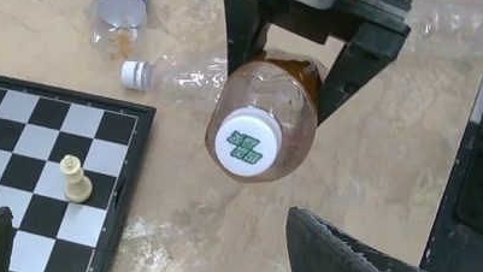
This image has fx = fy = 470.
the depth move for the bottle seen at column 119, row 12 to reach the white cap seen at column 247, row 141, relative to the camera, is closer
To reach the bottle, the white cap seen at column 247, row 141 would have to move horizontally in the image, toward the left.
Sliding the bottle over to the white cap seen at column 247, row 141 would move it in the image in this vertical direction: down.
